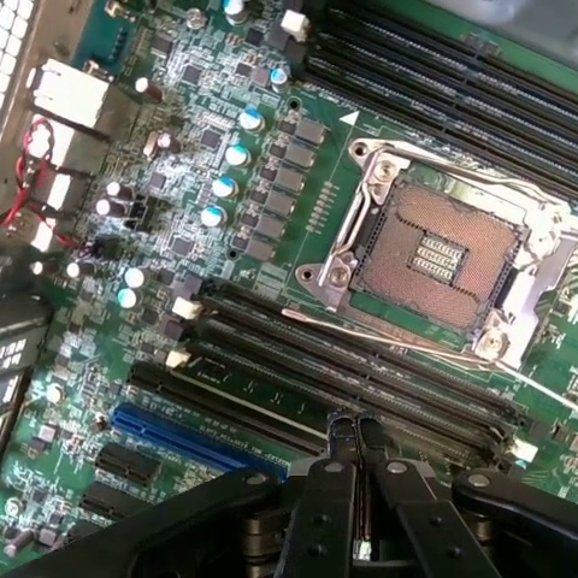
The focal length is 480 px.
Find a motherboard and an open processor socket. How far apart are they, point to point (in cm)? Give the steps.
Motherboard: pixel (236, 181), depth ≈ 19.7 cm
Open processor socket: pixel (442, 260), depth ≈ 19.8 cm
Difference in the image plane ≈ 9.2 cm
Depth difference = 19.8 - 19.7 = 0.1 cm
Total distance = sqrt(difference in the image plane^2 + depth difference^2) = sqrt(9.2^2 + 0.1^2) = 9.2 cm
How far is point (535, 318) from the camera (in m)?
0.187
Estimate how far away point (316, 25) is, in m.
0.177
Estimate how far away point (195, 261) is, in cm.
20.2
